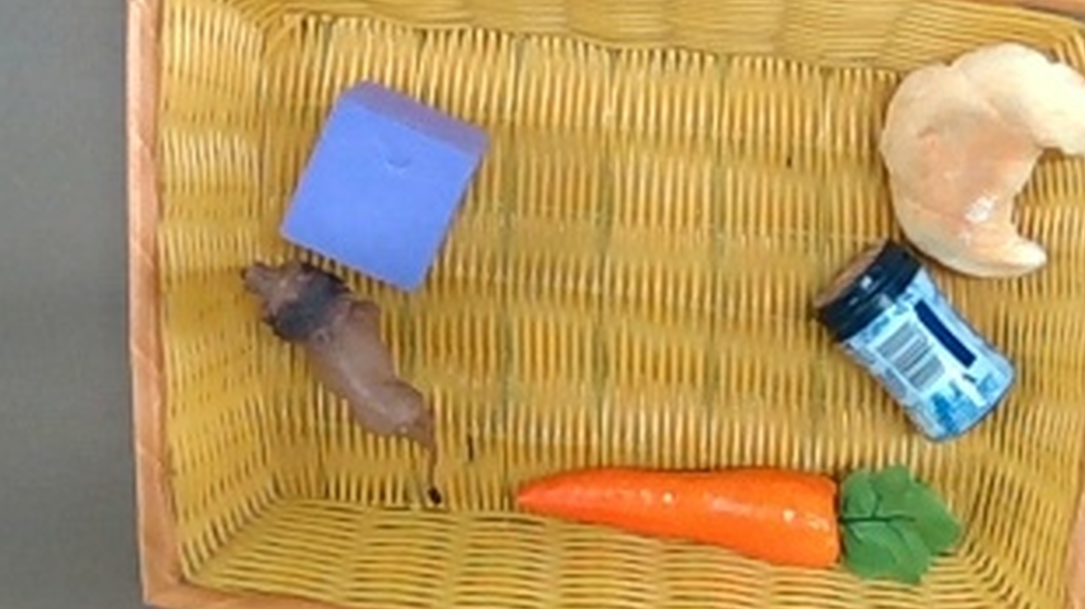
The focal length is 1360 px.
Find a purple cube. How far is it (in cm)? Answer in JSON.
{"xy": [390, 169], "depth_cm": 52.9}
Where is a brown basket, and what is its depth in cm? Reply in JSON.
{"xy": [677, 180], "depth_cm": 58.5}
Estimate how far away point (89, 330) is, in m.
0.606
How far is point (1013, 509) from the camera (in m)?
0.583
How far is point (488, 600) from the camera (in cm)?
56.5
